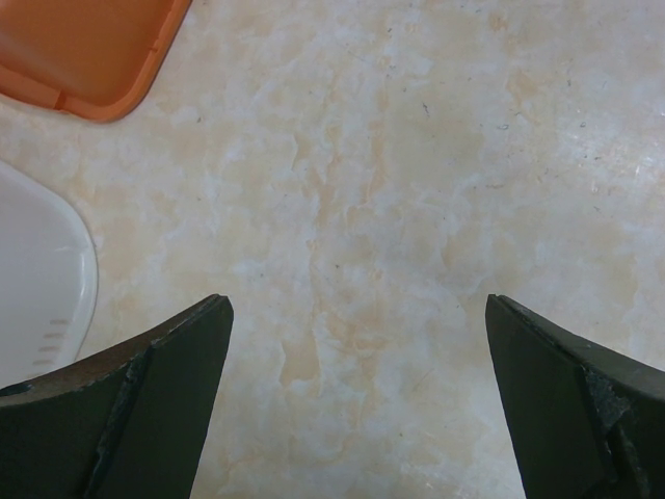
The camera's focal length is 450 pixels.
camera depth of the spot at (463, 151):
28.7 centimetres.
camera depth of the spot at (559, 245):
26.2 centimetres.
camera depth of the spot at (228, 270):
33.5 centimetres.
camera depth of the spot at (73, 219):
38.3 centimetres.
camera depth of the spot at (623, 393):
7.0 centimetres.
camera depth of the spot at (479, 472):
26.4 centimetres.
